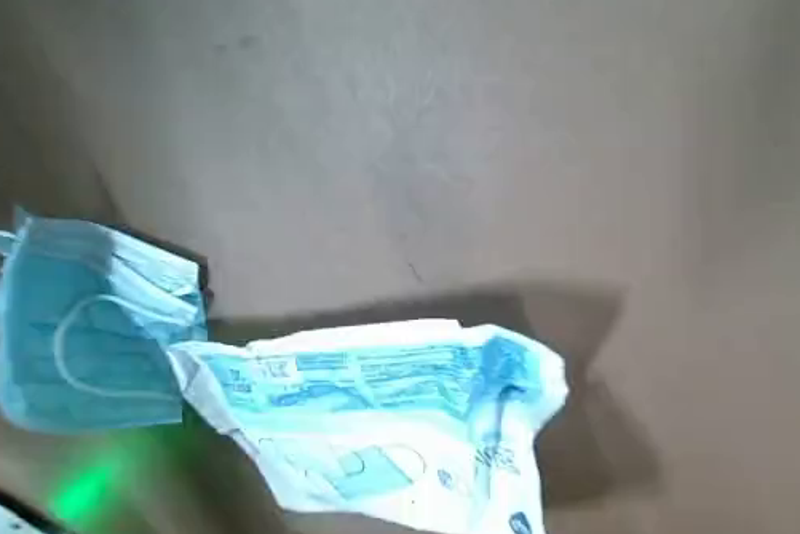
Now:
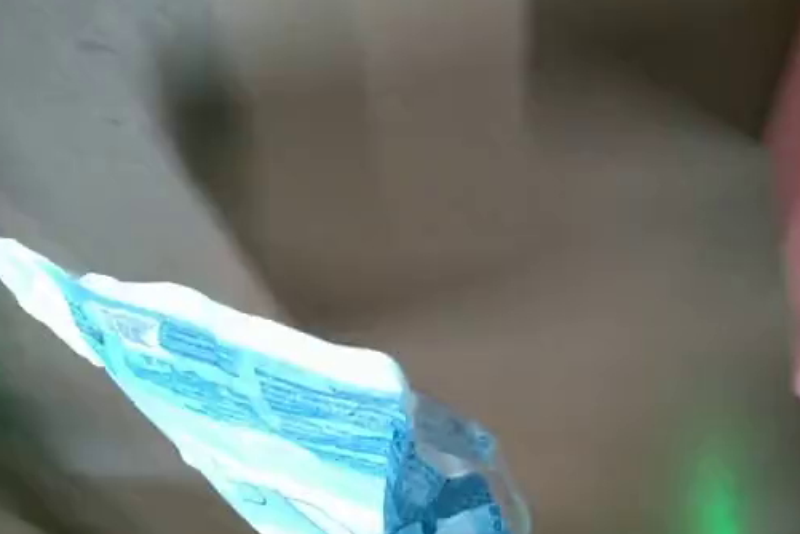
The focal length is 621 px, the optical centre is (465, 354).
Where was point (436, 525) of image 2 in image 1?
moved
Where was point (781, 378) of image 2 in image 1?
out of view
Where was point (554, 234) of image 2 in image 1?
out of view
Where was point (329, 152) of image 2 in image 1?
out of view
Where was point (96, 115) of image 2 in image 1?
[513, 64]
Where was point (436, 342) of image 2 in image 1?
out of view
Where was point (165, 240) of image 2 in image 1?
[528, 237]
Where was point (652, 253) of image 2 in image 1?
out of view
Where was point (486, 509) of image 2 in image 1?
moved
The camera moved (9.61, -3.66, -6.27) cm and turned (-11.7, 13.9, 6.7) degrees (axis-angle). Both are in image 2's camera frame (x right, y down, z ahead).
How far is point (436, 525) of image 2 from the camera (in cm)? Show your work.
In image 1: it moved, so can't triangulate
Depth ≈ 14.3 cm
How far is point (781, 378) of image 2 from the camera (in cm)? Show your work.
In image 1: out of view, so can't triangulate
Depth ≈ 31.0 cm
